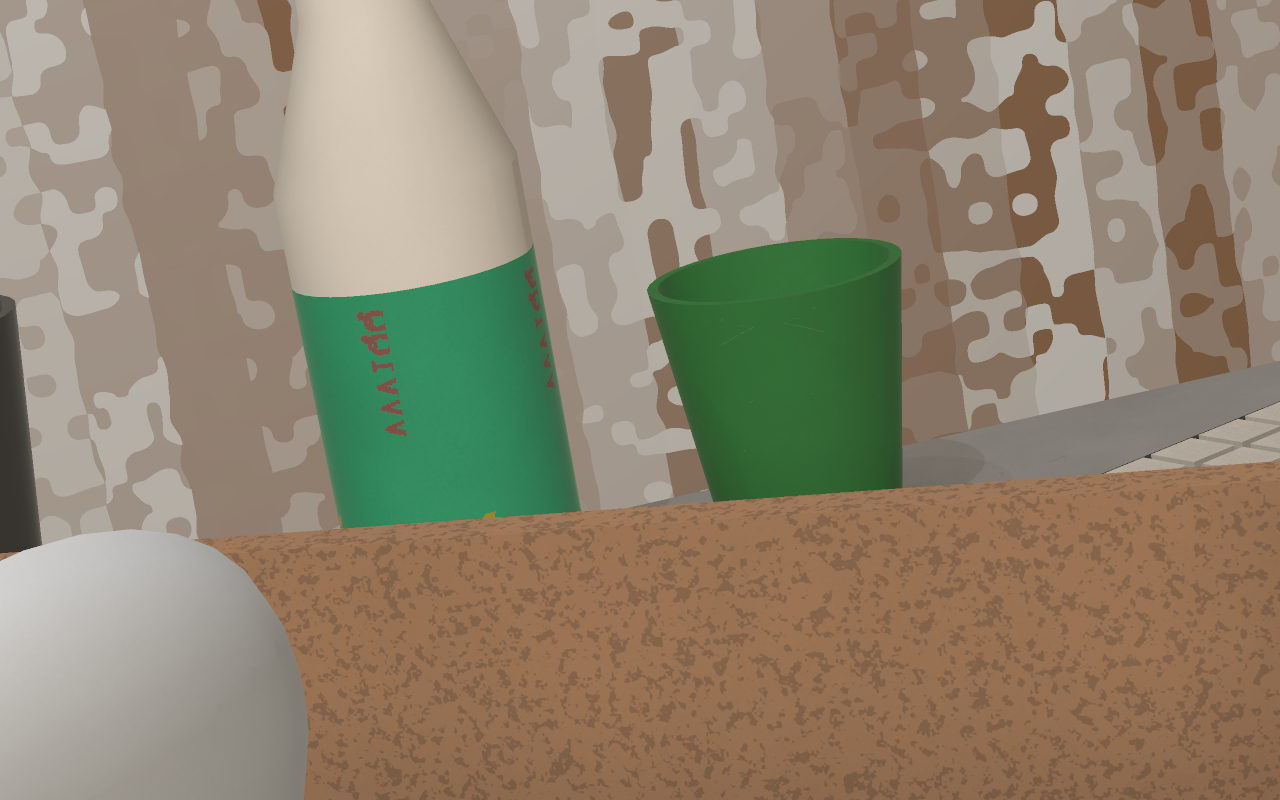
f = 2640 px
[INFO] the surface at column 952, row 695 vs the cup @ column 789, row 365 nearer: the surface at column 952, row 695
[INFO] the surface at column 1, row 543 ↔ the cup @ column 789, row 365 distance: 0.218 metres
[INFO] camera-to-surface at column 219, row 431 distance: 1.073 metres
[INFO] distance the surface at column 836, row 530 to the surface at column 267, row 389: 0.573 metres
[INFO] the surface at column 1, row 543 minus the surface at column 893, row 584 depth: 0.177 metres
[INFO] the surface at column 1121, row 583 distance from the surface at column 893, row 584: 0.046 metres
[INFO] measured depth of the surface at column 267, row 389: 1.074 metres
